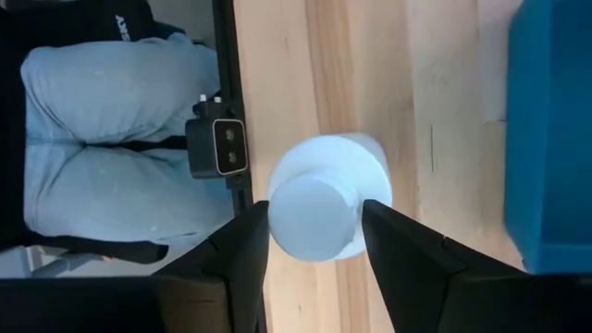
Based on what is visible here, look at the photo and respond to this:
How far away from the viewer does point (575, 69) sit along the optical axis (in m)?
0.196

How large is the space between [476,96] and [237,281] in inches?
8.65

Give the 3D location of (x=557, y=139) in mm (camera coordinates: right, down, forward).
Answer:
(179, -17, 202)

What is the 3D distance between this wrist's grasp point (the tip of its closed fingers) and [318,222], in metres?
0.012

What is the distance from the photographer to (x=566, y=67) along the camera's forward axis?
0.197m

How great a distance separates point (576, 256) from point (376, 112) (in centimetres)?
16.9

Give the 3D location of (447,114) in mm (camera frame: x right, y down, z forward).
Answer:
(113, -37, 221)

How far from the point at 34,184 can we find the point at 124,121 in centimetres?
20.7

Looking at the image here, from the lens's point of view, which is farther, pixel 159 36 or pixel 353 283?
pixel 159 36

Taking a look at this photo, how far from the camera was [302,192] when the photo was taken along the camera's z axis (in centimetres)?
9.7

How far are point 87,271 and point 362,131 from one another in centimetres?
91.3

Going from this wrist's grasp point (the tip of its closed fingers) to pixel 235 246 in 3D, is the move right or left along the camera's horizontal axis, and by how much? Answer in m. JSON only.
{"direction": "left", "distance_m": 0.024}

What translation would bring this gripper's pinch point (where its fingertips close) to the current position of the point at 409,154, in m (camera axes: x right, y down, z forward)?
(0.078, -0.027, 0.122)

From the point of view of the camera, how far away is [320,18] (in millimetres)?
240

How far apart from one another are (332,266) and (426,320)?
0.199 m

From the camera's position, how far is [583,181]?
0.659 ft

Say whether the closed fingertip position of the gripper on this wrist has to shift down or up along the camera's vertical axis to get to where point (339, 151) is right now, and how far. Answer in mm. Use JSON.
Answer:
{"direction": "up", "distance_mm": 24}

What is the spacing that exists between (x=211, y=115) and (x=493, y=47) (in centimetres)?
20.9

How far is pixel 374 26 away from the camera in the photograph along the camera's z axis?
9.01 inches

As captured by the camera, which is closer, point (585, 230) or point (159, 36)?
point (585, 230)

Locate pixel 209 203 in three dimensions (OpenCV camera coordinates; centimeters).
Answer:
(-18.7, 8.6, 66.6)

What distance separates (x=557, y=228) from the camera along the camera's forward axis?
20.8 centimetres

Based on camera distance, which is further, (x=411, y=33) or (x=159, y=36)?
(x=159, y=36)

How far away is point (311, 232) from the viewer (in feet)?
0.321

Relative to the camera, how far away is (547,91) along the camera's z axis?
14.3 centimetres
